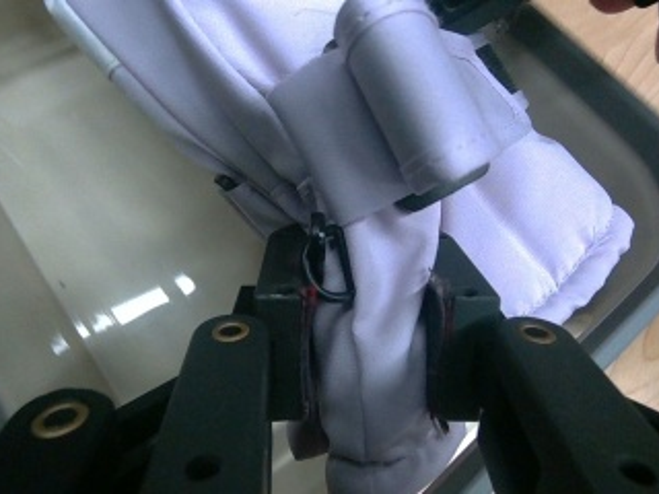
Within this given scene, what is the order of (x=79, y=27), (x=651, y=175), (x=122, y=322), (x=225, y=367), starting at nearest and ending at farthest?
(x=225, y=367) → (x=79, y=27) → (x=651, y=175) → (x=122, y=322)

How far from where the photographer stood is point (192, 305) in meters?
0.173

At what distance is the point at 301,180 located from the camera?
0.309 feet

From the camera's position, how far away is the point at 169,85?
105mm

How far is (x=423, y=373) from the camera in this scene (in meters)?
0.085

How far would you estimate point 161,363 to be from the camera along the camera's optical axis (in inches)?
6.41

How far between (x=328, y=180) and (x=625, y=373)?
0.185 meters

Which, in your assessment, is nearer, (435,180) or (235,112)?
(435,180)

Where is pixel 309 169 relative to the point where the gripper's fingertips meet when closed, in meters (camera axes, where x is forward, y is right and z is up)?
(-0.026, -0.010, 0.022)

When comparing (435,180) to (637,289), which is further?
(637,289)

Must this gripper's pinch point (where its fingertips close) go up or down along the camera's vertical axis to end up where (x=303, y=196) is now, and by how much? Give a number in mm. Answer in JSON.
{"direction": "up", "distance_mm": 17}

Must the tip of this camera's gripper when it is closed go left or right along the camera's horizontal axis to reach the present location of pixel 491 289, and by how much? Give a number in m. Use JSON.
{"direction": "right", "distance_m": 0.022}

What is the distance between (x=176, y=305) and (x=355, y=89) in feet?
0.400

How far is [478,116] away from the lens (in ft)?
0.246

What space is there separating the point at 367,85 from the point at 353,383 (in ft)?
0.179

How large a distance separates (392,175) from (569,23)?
27.7 centimetres

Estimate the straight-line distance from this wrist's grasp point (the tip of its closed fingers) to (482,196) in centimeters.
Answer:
3.8

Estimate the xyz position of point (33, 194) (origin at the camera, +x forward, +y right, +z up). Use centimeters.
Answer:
(17.8, -12.2, 2.2)

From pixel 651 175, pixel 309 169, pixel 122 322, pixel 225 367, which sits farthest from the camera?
pixel 122 322

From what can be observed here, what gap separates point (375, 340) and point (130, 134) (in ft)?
0.540

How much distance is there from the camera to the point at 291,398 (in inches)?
3.12

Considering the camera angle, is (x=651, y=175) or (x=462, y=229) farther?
(x=651, y=175)

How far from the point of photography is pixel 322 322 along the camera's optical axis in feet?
0.286

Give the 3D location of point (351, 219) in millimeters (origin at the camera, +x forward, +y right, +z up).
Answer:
(85, 4, 5)

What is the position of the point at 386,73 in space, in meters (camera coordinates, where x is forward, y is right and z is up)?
(0.074, 0.009, 0.029)

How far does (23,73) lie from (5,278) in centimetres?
12.8

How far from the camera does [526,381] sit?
0.062 meters
